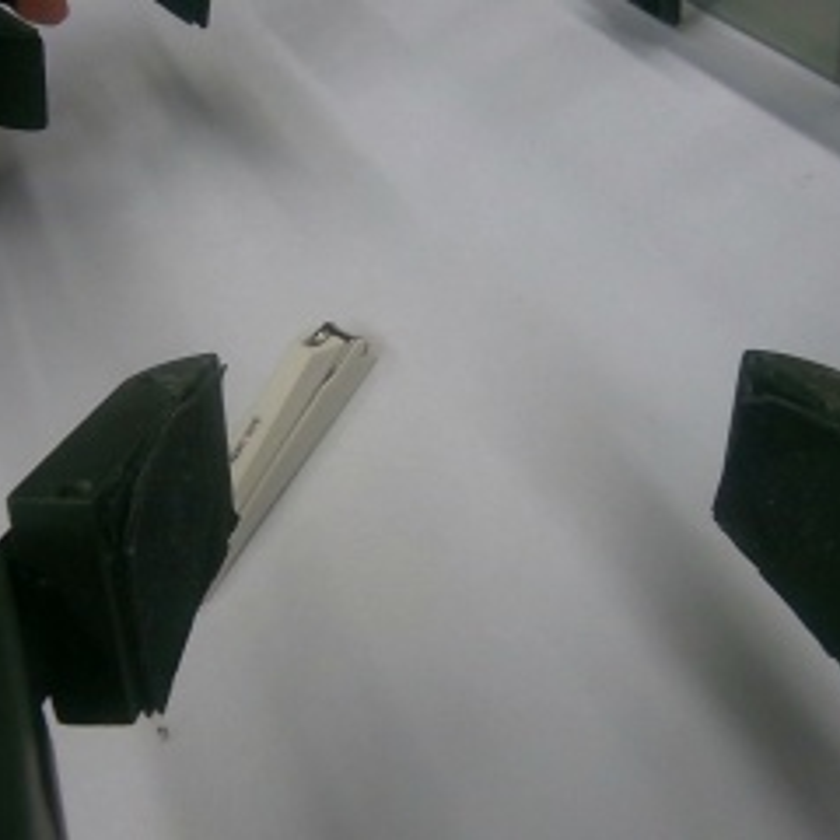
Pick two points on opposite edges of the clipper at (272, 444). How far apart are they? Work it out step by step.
Physical span ≈ 1.5 cm
Opposite edges: (250, 428), (301, 465)
Apparent span = √((301 - 250)² + (465 - 428)²) = 63 px
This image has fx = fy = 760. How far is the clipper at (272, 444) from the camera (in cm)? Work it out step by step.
Depth = focal length · physical span / apparent span = 760 · 1.5 / 63 = 18.1 cm
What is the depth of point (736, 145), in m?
0.172
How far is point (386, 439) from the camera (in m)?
0.172
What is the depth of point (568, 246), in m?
0.176
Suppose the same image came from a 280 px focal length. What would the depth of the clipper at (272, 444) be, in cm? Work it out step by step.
Depth = focal length · physical span / apparent span = 280 · 1.5 / 63 = 6.7 cm
